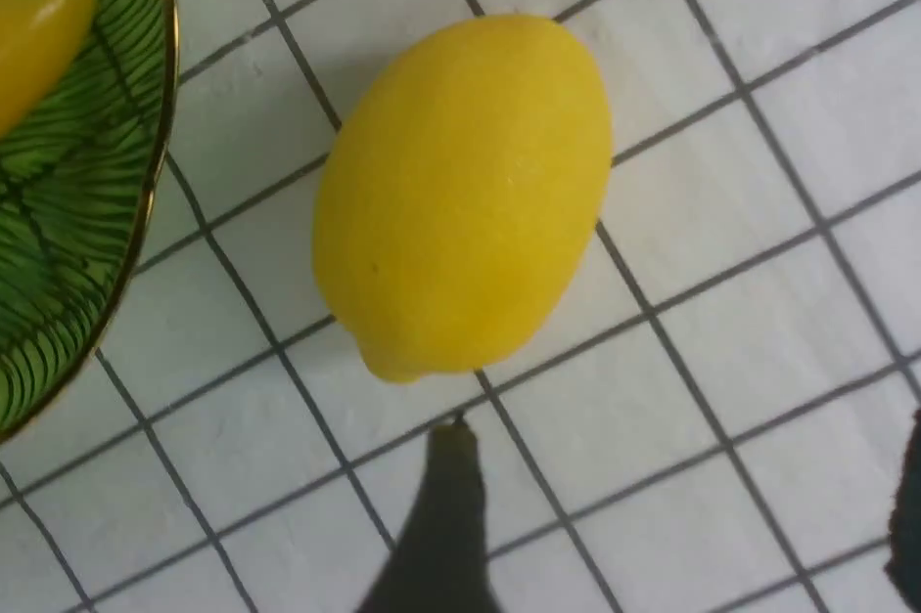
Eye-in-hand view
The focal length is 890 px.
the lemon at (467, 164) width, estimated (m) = 0.060
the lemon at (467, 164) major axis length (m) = 0.089
